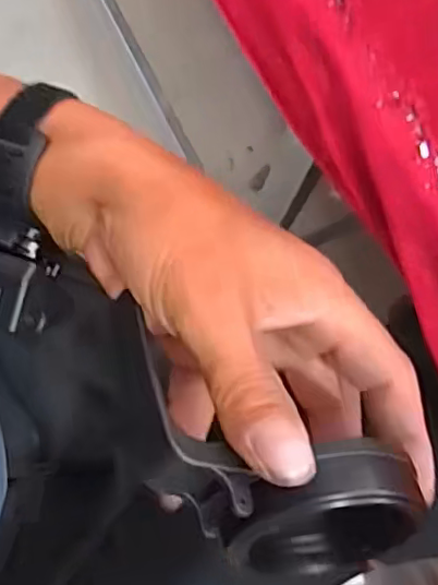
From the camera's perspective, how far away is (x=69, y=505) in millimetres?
386

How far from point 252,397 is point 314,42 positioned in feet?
0.79

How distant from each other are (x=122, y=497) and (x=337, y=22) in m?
0.30

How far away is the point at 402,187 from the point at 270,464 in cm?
19.6

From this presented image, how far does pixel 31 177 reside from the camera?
241 mm

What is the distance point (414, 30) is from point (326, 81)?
55mm

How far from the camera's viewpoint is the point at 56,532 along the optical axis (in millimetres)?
380

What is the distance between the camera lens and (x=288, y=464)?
0.20 m

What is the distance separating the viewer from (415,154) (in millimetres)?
343

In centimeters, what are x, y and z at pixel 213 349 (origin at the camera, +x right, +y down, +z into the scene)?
(-0.3, 1.8, 20.7)

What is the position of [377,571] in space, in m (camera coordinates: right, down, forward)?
(0.056, 0.100, 0.253)

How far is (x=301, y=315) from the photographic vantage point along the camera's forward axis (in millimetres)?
234

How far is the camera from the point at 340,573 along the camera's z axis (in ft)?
0.83

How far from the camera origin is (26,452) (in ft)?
1.32

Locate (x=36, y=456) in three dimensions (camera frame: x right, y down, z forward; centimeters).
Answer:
(-11.9, 10.4, 40.5)

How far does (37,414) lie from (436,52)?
32.5 cm

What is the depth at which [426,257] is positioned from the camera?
0.34 meters

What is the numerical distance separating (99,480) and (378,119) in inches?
10.48
